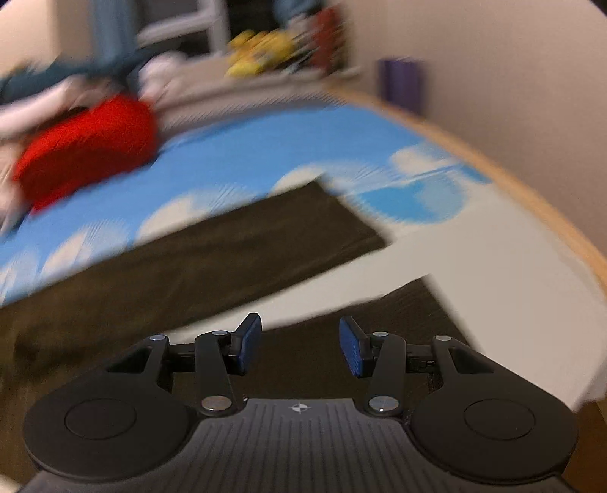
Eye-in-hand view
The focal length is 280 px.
**Find the distance between the red garment at 87,151 and point 313,275.**
Best guess: 31.8 in.

**what is distance of the red garment at 87,151 to the camera**
That's 26.1 in.

**Report the depth difference of point 223,82 with respect to point 313,275.**
Point 223,82 is farther by 29.5 in.

**Find the distance between point 101,230 and the camera.**
21.8 in from the camera.

